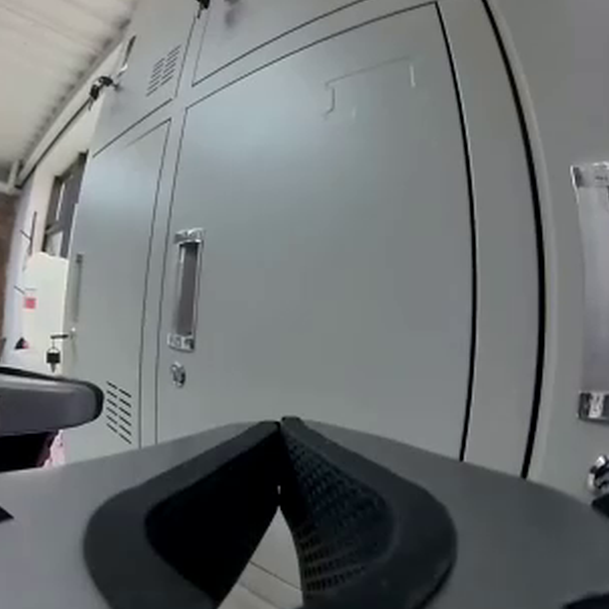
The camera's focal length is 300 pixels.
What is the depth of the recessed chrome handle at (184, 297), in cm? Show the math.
Actual size ≈ 10.5 cm
Edge pixels: (181, 350), (189, 231)
Size in the image = sqrt((189 - 181)^2 + (350 - 231)^2) = 119 px
Distance = focal length * actual size / size in the image = 300 * 10.5 / 119 = 26.5 cm
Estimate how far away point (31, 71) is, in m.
1.83
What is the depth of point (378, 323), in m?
0.16
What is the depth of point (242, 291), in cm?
21.9
